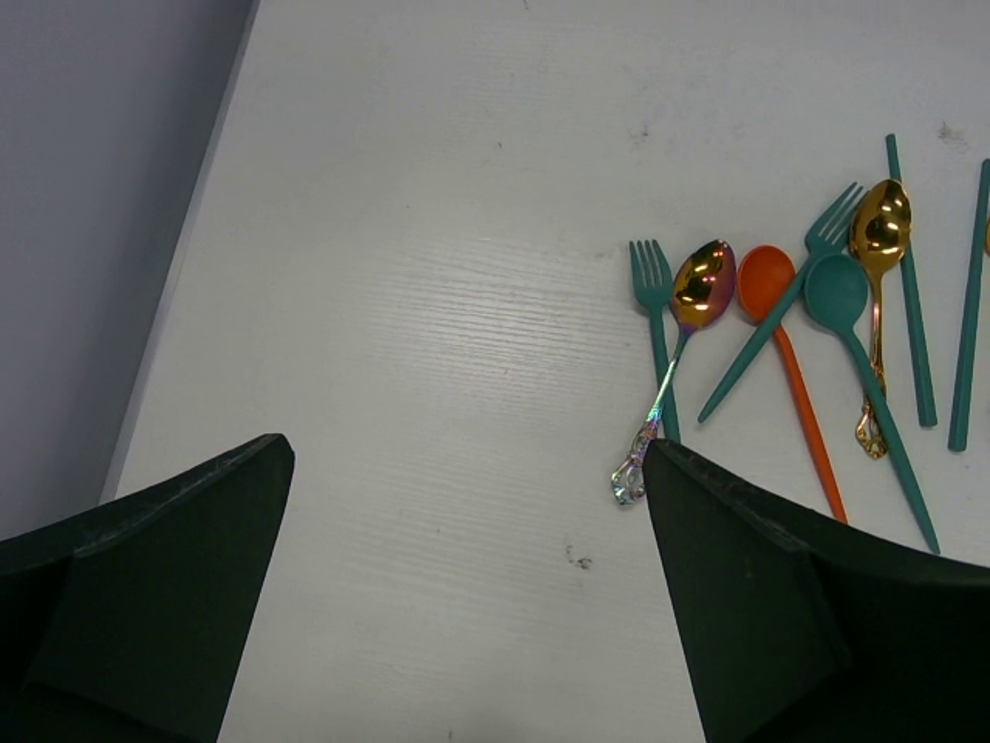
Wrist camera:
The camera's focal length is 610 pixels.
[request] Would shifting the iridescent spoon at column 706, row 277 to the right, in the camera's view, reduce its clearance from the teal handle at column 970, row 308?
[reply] yes
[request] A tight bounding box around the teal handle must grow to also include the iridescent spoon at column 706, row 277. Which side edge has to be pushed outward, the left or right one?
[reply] left
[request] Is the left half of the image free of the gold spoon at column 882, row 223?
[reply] yes
